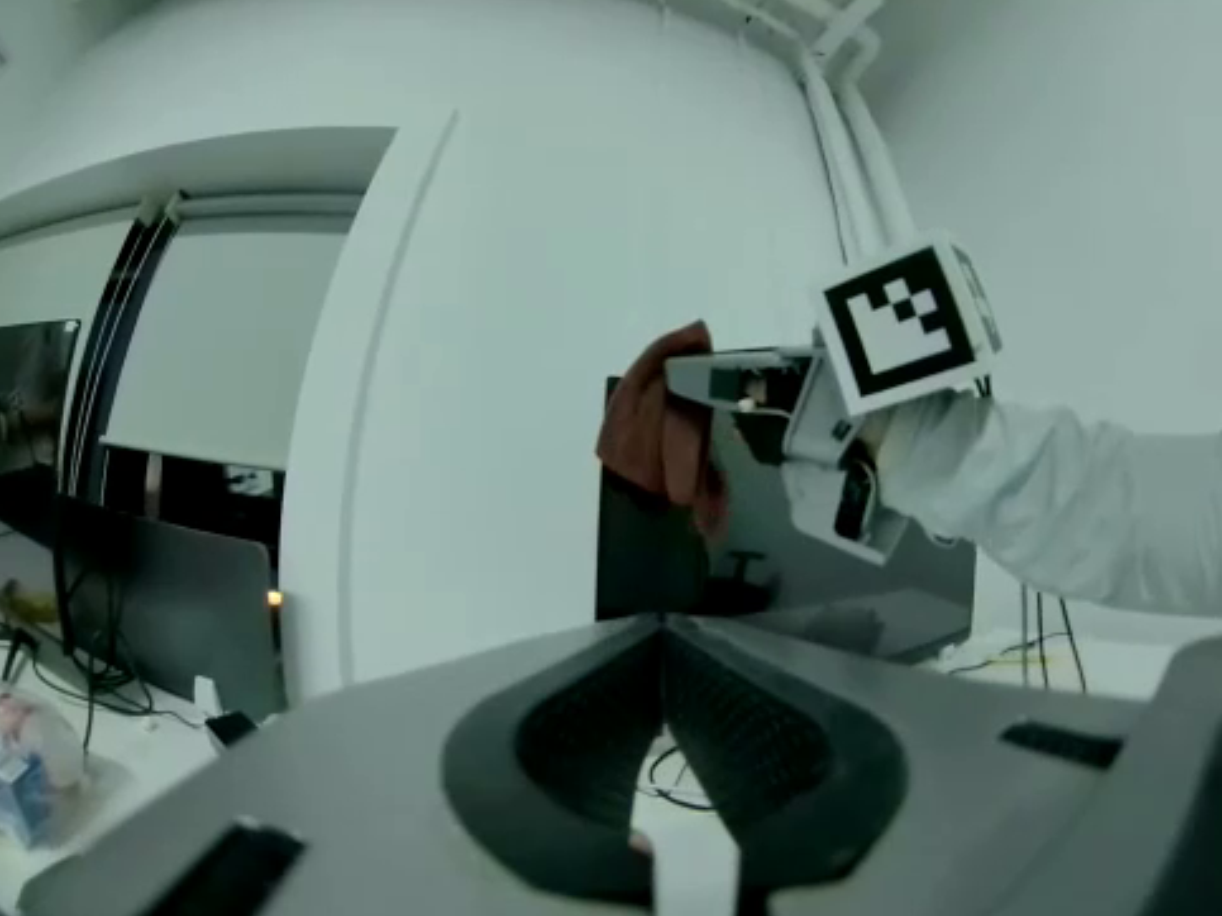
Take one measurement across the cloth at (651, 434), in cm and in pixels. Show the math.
Actual size ≈ 8.2 cm
Opposite edges: (599, 440), (707, 429)
Size in the image = √((707 − 599)² + (440 − 429)²) = 109 px
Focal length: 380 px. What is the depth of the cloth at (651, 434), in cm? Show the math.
Distance from the camera = focal length × actual size / size in the image = 380 × 8.2 / 109 = 28.6 cm
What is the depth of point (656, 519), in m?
0.38
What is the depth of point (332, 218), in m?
0.64
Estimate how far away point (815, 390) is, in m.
0.17
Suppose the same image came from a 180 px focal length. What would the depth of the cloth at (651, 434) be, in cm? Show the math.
Distance from the camera = focal length × actual size / size in the image = 180 × 8.2 / 109 = 13.5 cm
